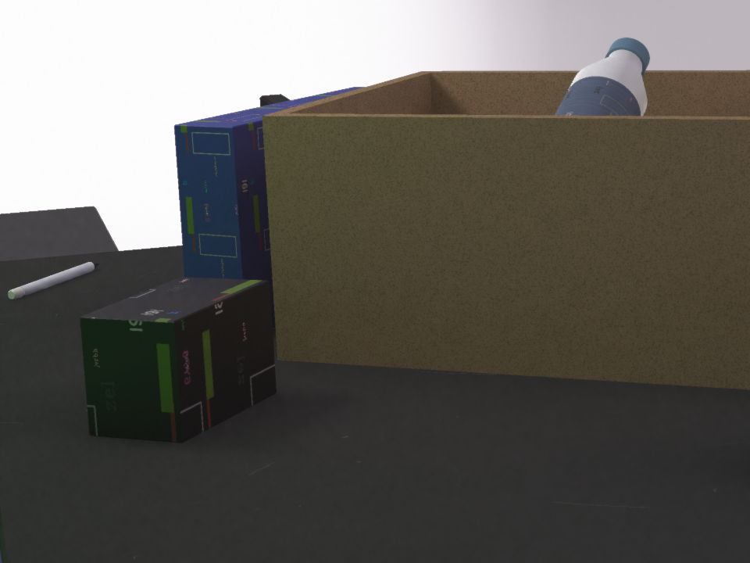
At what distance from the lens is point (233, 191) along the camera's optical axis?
156.2 centimetres

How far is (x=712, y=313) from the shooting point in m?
1.369

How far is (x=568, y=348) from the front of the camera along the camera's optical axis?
1.417 metres

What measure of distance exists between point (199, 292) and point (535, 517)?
0.331 metres

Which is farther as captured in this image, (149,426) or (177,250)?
(177,250)

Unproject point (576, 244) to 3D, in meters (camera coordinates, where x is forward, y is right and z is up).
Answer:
(1.399, 0.129, 0.024)

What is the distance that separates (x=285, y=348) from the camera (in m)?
1.510

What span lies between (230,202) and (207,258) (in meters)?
0.049

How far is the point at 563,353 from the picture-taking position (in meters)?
1.419

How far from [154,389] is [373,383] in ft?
0.583

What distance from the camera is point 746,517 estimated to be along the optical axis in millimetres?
1119

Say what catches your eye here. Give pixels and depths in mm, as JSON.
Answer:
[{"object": "box", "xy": [178, 358], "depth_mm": 1307}]

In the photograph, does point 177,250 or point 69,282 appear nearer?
point 69,282

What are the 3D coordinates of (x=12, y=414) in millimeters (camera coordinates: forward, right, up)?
(1405, -233, -86)

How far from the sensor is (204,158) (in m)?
1.571

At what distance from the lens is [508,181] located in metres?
1.411

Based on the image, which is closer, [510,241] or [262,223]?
[510,241]

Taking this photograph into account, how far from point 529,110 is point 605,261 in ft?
0.969
